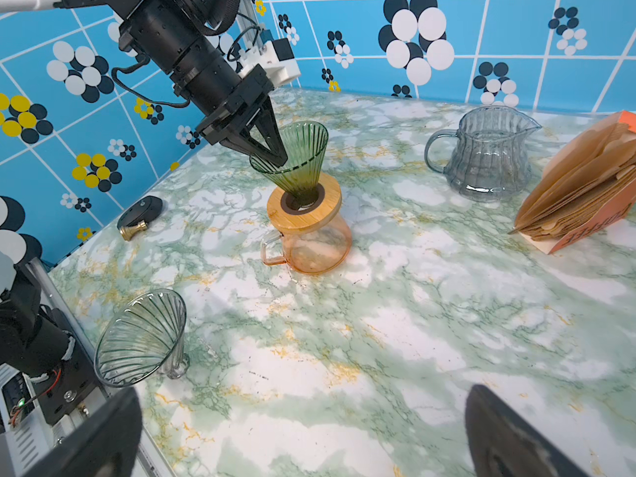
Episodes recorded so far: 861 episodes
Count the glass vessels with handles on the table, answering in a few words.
Two vessels
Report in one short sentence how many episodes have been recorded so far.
So far, 861 episodes have been recorded.
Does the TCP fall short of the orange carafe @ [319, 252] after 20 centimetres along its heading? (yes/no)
yes
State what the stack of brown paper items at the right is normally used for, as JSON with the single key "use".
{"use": "filtering coffee"}
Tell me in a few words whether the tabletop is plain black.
No, it isn't.
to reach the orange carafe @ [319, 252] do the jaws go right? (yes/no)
yes
